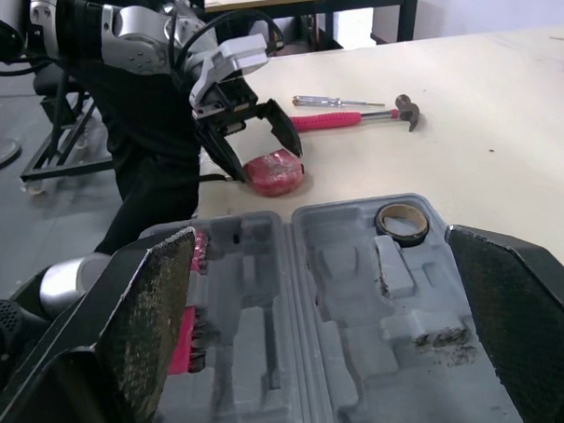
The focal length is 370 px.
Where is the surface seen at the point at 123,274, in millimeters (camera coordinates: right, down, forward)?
(-29, 12, 67)

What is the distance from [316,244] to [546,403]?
238 millimetres

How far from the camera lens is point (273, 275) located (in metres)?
0.278

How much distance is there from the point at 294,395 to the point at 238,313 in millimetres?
71

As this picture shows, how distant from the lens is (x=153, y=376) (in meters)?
0.070

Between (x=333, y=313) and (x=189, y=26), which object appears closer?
(x=333, y=313)

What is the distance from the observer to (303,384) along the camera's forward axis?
0.675 ft

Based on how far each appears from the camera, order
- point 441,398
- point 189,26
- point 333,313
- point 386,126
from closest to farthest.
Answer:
point 441,398
point 333,313
point 189,26
point 386,126

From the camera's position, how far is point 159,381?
0.072 m

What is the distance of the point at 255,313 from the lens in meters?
0.247

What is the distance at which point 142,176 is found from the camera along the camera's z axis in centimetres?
90.6

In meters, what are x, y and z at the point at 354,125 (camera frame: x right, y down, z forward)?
(0.096, -0.114, 0.486)

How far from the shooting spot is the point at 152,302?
0.071 m

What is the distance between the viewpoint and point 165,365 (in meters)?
0.075

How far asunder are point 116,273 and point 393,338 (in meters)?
0.203

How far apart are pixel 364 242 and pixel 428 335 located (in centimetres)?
9.7

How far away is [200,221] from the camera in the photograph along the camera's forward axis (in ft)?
1.018

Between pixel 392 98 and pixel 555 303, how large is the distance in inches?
20.96

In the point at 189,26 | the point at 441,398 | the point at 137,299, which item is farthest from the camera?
the point at 189,26

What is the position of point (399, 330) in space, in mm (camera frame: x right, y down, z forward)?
(75, 76, 232)

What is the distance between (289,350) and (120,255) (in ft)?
0.562

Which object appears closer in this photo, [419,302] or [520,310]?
[520,310]
